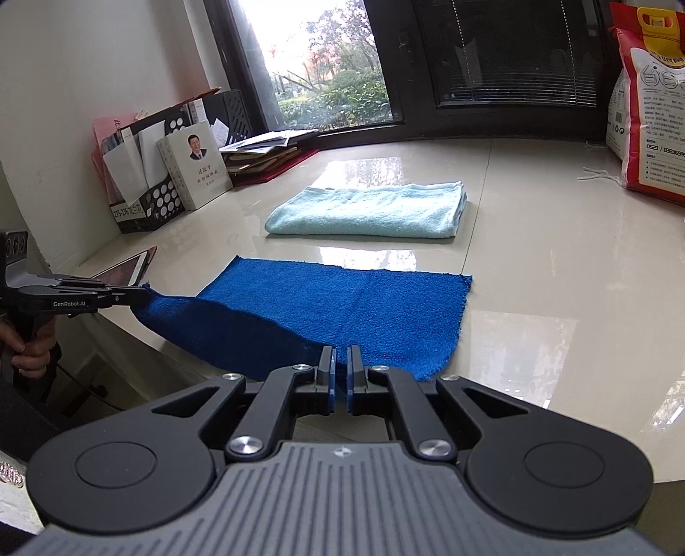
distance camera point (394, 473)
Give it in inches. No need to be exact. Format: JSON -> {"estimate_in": 2}
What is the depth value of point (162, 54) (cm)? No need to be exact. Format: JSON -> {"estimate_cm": 86}
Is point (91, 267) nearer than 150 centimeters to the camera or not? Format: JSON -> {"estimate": true}
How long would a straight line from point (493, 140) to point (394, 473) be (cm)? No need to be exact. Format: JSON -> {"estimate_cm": 92}
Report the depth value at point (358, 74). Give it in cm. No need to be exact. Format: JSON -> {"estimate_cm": 91}
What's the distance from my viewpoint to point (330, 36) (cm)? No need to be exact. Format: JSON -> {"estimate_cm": 86}
